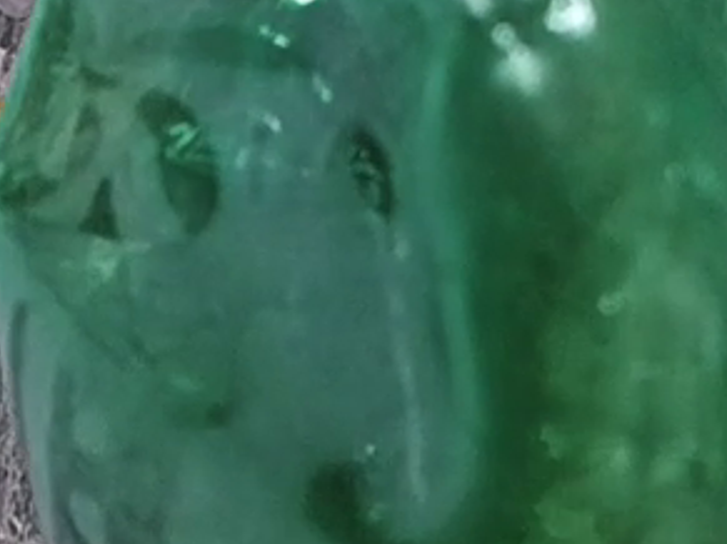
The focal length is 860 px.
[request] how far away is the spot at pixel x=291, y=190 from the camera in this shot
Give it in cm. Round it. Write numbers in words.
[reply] Five centimetres.
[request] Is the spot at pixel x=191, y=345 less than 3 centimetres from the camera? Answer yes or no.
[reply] No.
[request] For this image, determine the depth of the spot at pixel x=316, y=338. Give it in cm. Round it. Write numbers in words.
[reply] Five centimetres.
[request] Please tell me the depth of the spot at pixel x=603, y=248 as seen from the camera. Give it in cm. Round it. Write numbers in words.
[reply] Five centimetres.
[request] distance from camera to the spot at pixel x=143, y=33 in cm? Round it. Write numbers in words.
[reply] Six centimetres.
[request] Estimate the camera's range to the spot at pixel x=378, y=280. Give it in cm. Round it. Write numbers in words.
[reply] Five centimetres.
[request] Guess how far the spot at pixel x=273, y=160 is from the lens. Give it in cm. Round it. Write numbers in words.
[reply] Five centimetres.
